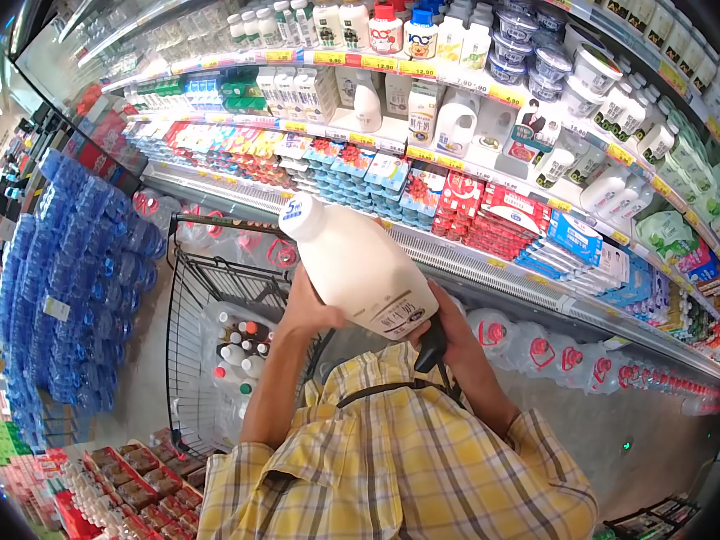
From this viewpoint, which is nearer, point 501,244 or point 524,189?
point 524,189

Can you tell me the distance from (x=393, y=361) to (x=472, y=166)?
63.7cm

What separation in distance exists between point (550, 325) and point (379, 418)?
115.1cm

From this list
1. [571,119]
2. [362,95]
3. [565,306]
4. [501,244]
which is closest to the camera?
[571,119]

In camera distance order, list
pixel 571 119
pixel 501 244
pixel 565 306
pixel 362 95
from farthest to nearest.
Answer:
pixel 565 306
pixel 501 244
pixel 362 95
pixel 571 119

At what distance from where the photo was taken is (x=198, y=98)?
85.0 cm

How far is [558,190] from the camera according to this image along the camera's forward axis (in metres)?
0.711

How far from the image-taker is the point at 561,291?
1026 mm

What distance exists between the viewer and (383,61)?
1.697 ft

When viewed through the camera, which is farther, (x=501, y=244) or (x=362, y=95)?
(x=501, y=244)

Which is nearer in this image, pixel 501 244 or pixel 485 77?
pixel 485 77

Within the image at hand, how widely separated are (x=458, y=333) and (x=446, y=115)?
0.591 metres

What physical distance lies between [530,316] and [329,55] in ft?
4.321

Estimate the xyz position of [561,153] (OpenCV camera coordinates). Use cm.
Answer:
(55.8, -31.6, 56.0)

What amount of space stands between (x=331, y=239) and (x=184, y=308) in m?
0.785

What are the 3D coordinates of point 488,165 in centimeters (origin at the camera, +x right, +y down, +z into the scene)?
(41.0, -33.1, 76.7)

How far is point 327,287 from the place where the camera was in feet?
0.886

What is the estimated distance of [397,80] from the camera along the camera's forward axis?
26.83 inches

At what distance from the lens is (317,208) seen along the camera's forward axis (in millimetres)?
231

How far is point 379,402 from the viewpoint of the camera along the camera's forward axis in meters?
0.392

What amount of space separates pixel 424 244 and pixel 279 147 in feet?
2.350

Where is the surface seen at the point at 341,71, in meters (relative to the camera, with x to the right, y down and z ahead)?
(-0.058, -0.628, 0.710)

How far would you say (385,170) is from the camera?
0.868 metres
